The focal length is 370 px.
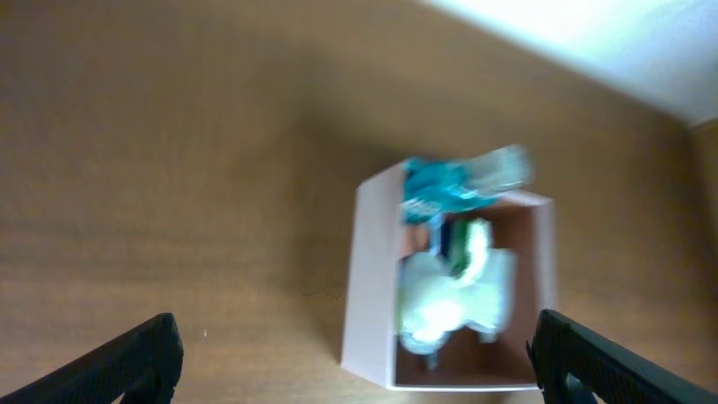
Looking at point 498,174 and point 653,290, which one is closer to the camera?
point 498,174

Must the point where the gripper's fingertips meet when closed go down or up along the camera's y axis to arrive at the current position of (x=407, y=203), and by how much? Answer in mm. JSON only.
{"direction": "up", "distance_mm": 33}

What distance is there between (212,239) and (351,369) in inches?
6.83

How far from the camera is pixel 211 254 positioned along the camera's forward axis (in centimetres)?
32.0

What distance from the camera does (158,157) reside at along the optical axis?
316 mm

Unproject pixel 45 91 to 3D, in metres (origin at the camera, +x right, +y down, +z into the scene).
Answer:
(-0.253, -0.089, 0.289)

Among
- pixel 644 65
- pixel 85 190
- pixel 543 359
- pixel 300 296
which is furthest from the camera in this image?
pixel 644 65

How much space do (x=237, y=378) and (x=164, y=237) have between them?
136 mm

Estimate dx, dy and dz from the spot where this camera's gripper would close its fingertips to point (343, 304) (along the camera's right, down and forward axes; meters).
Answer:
(-0.016, 0.068, 0.270)

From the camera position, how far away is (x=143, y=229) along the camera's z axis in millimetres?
301

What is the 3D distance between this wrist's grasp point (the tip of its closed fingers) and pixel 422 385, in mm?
239

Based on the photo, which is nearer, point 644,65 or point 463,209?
point 463,209

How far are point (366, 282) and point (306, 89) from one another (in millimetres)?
214

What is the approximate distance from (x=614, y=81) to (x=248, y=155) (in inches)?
28.06

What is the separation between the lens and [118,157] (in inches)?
11.93

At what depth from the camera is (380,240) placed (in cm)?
33.5

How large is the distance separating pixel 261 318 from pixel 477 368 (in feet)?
0.84

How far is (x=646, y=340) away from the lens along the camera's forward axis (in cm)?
57.7

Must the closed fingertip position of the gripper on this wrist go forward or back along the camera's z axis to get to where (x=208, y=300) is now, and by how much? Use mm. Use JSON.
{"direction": "forward", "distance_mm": 217}

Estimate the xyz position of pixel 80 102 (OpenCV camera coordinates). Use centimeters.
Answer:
(-23.2, -8.3, 29.8)

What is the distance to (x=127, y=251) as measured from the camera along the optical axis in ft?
0.96

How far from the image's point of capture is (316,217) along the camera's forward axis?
37.1cm

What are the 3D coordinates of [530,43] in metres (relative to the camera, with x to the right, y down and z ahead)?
(0.279, -0.263, 0.595)

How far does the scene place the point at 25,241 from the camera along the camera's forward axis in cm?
26.6

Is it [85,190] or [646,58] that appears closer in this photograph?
[85,190]

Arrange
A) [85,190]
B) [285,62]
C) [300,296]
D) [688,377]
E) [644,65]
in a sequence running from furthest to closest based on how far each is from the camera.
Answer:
[644,65]
[688,377]
[285,62]
[300,296]
[85,190]

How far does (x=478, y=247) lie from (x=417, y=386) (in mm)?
171
